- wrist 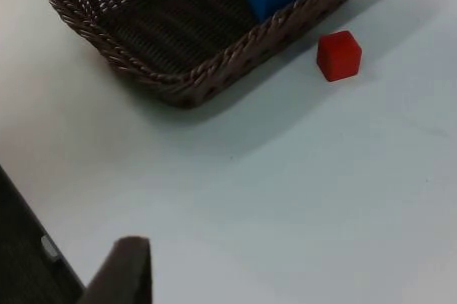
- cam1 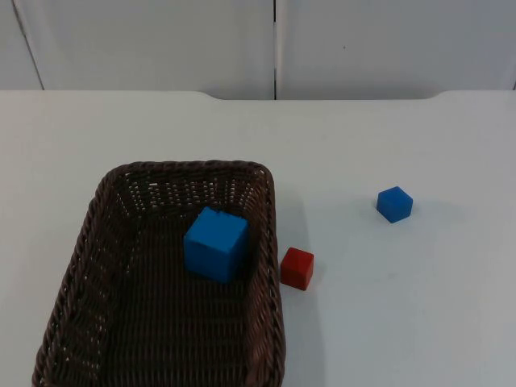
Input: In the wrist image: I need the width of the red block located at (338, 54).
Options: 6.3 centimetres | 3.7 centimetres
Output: 3.7 centimetres
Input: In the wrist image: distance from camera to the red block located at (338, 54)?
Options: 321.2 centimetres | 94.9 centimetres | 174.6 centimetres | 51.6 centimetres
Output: 51.6 centimetres
